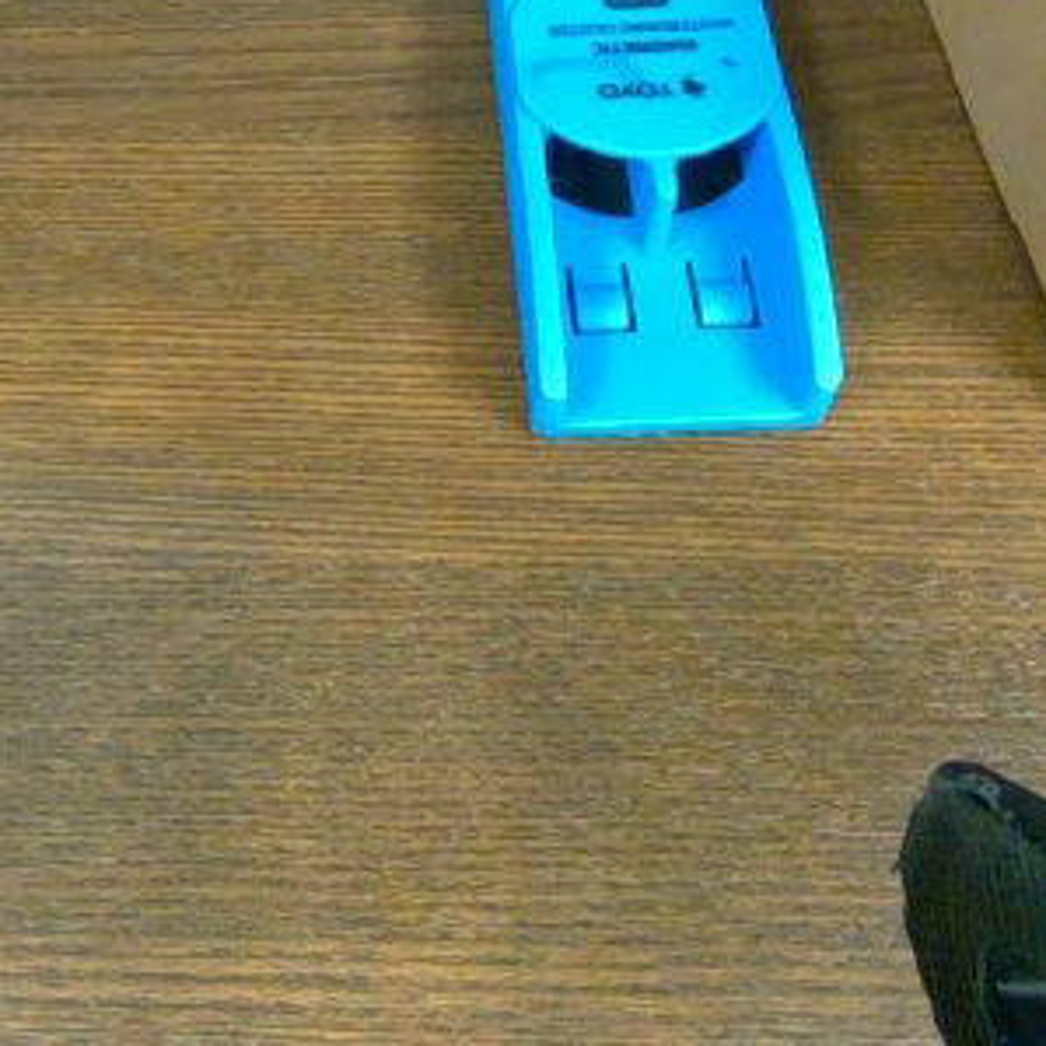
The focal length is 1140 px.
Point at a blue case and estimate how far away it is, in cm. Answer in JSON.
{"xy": [680, 313], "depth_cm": 20.6}
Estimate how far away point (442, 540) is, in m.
0.198
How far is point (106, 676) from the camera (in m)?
0.189
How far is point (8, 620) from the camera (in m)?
0.194
